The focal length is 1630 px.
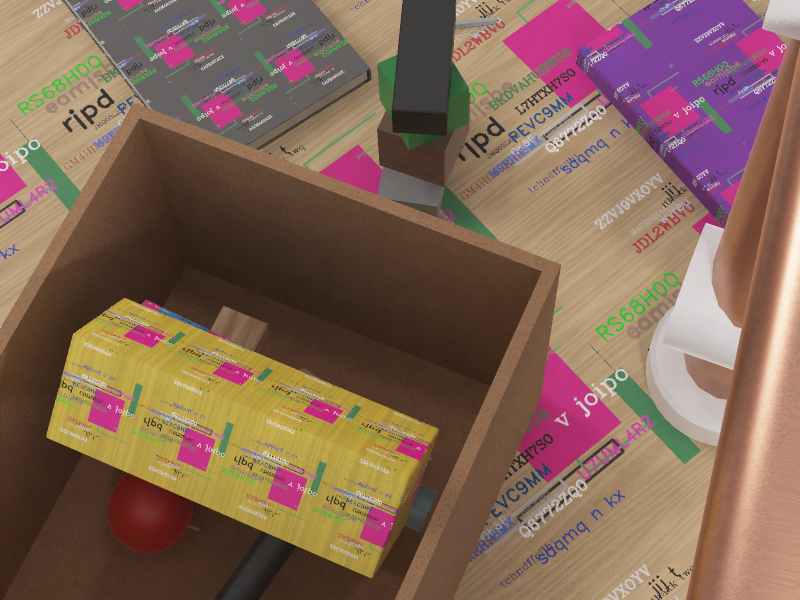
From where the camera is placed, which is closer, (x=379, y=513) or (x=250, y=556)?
(x=379, y=513)

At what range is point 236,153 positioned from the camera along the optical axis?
1.052 m

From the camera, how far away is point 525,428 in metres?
1.190

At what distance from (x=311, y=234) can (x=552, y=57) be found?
13.06 inches

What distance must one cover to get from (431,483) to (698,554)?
0.440 metres

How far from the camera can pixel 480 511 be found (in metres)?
1.104

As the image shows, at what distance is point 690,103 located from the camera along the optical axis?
4.237ft

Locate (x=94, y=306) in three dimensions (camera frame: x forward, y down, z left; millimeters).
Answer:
(1112, 4, 208)

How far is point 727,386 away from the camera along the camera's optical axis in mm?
1150

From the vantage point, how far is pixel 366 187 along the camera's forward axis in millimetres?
1291

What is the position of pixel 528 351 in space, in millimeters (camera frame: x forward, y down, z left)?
(1020, 32, -80)

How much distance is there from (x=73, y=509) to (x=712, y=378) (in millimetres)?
467

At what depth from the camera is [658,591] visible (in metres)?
1.148

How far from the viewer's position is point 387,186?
1260 millimetres

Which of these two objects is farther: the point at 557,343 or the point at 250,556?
the point at 557,343

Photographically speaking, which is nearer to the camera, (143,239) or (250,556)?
(250,556)

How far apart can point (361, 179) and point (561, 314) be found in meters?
0.194
